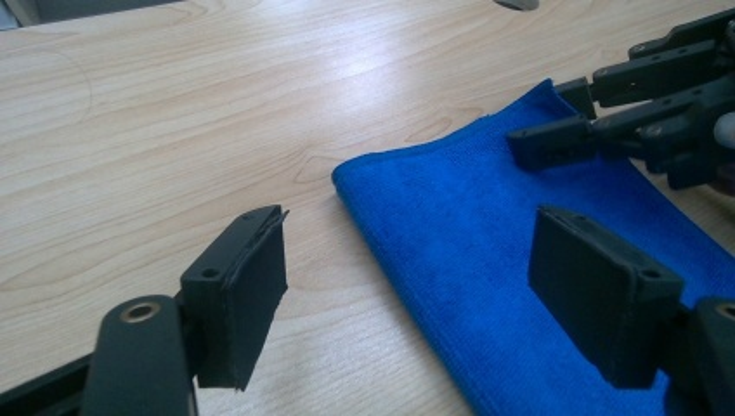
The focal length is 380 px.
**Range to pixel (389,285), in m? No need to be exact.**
~0.16 meters.

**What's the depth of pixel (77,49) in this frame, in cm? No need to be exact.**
~23 centimeters.

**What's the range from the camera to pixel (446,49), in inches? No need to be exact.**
~11 inches.

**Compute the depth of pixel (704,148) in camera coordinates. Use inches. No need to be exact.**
~6 inches.

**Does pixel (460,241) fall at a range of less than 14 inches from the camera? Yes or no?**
Yes.

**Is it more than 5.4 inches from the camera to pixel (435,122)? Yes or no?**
Yes.

